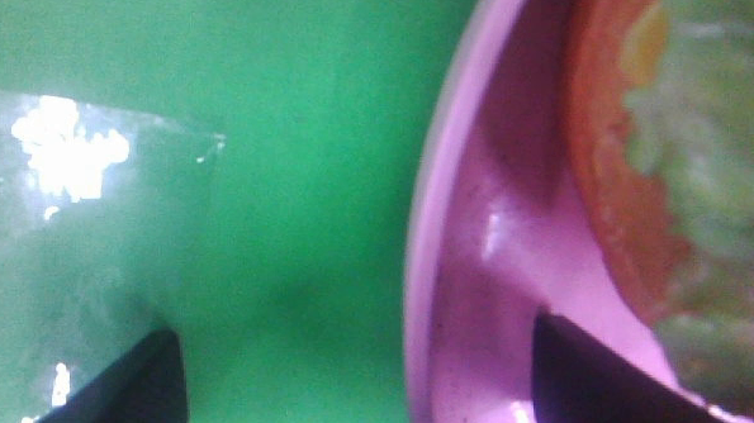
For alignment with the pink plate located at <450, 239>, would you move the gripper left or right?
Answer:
Right.
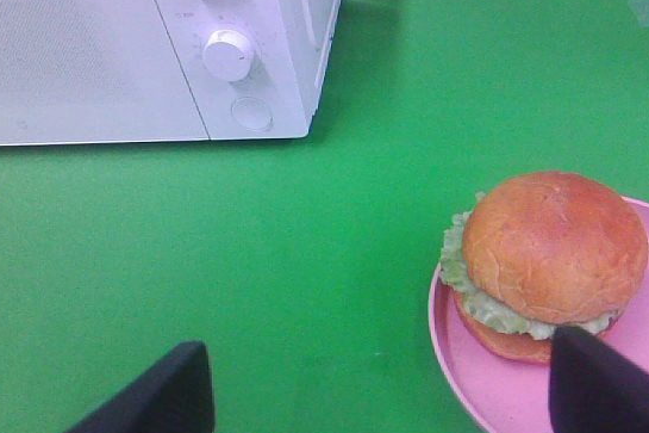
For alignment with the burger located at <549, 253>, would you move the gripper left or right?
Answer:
Right.
